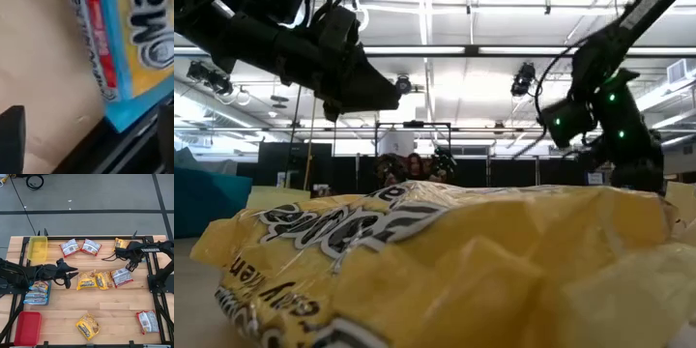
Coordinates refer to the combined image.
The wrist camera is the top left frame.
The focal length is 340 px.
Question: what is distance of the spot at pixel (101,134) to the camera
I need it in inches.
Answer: 8.2 inches

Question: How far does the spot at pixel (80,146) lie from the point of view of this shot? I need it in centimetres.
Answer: 20.9 centimetres

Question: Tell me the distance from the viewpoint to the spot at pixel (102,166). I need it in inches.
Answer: 8.3 inches

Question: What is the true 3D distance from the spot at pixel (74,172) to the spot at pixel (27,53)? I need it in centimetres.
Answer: 9.0 centimetres

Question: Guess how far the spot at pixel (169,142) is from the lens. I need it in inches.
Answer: 4.0 inches

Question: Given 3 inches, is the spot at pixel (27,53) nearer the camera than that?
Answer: No

